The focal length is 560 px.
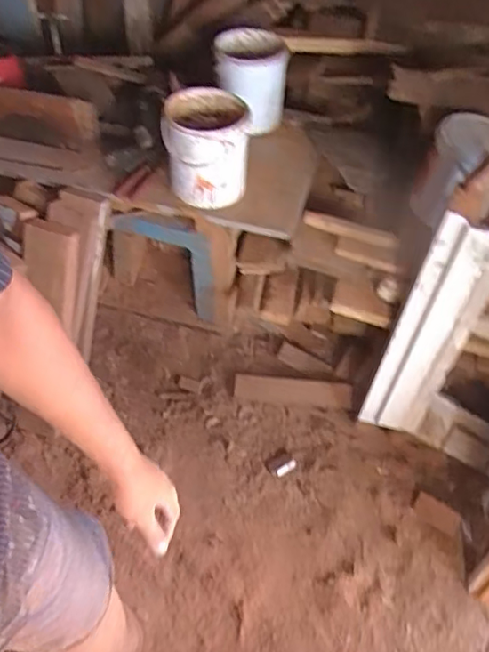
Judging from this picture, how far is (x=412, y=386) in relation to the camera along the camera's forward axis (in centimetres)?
140.5

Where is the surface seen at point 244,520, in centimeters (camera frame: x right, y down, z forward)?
(0.1, 49.2, 142.6)

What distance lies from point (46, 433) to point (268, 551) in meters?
0.640

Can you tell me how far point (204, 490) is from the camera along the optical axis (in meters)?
1.439

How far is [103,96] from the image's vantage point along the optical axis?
4.696ft

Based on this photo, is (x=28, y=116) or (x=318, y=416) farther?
(x=318, y=416)

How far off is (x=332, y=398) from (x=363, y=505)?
297 mm

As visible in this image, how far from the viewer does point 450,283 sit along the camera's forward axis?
3.915 ft

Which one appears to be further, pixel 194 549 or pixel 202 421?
pixel 202 421

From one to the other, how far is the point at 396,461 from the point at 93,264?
3.120ft

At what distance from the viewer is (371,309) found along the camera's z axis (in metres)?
1.325

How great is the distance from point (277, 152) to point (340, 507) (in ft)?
3.043

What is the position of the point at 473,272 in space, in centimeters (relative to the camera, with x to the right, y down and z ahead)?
(46.5, -10.9, 115.3)

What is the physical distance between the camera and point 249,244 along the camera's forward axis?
143.3 cm

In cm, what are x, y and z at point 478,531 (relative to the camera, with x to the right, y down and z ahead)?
(61.0, 53.5, 148.2)

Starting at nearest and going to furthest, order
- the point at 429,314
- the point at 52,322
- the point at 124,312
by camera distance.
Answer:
the point at 52,322 < the point at 429,314 < the point at 124,312

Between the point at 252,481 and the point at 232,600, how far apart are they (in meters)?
0.285

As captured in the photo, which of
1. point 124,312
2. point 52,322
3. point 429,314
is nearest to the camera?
point 52,322

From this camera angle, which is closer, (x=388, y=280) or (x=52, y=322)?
(x=52, y=322)

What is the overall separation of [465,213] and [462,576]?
852 mm

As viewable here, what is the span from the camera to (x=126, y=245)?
1.612 meters

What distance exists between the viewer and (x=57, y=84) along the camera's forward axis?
144.8 cm

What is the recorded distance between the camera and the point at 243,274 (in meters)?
1.489
